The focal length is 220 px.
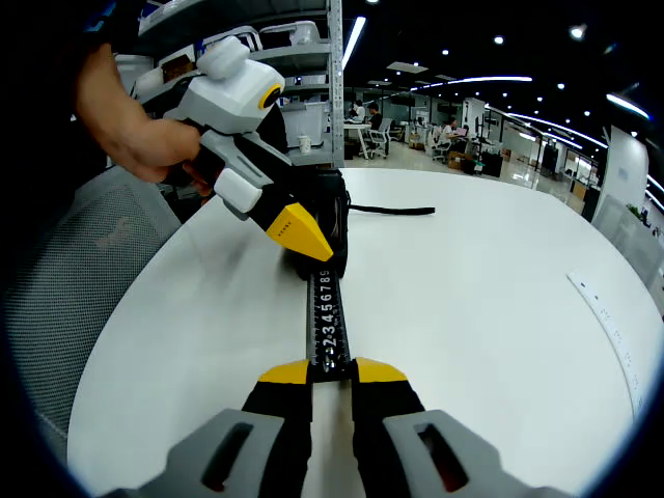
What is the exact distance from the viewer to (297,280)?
19.8 centimetres

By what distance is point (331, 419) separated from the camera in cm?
10.0

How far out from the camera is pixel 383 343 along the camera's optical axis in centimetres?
14.3

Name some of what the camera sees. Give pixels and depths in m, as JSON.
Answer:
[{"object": "blade", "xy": [327, 311], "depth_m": 0.151}]

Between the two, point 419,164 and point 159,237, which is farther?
point 419,164

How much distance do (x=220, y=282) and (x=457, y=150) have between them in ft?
17.359

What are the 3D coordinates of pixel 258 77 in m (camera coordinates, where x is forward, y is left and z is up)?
(0.118, 0.059, 0.137)

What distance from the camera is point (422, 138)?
4.788 m

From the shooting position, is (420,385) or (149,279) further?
(149,279)

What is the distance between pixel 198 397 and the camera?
102 mm

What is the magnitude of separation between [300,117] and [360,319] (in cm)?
113.6

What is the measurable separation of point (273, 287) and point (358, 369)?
0.121 metres

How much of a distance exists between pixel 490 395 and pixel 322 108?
4.041ft

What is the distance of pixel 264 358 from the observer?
0.133 m

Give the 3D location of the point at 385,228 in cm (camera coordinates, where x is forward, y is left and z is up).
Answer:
(27.2, -6.2, 3.5)

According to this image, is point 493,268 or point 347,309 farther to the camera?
point 493,268

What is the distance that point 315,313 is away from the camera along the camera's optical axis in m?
0.150

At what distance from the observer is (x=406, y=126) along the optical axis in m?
5.165
